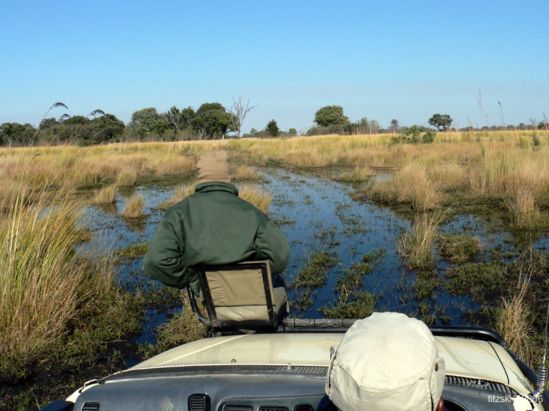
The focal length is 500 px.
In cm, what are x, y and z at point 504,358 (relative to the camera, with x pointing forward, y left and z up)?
(200, -93, -62)

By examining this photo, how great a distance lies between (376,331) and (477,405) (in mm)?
532

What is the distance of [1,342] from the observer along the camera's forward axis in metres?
3.96

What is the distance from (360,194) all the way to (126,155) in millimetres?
13918

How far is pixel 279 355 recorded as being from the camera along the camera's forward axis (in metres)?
2.03

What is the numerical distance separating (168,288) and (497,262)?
4152mm

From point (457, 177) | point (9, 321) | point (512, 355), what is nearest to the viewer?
point (512, 355)

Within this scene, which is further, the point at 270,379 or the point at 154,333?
the point at 154,333

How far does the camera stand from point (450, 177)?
42.7 feet

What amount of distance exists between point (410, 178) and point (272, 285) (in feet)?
30.7

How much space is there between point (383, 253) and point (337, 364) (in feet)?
19.8

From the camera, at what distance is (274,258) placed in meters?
2.97

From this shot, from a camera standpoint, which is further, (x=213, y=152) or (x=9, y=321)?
(x=9, y=321)

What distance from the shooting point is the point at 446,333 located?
2.44 metres

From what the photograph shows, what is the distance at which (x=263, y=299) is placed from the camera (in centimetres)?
290

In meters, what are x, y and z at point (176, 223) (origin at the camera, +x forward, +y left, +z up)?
(2.91, 0.58, -0.11)

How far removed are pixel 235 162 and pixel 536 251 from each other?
1851 cm

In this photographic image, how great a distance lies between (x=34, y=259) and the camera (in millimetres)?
4250

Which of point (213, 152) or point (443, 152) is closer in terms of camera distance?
point (213, 152)

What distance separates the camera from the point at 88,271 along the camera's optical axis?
504 cm

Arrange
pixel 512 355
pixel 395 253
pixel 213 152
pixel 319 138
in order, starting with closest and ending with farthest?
1. pixel 512 355
2. pixel 213 152
3. pixel 395 253
4. pixel 319 138

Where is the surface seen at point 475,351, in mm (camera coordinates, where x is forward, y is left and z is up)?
(2039, -827, -602)

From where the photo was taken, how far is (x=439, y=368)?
1.20 meters
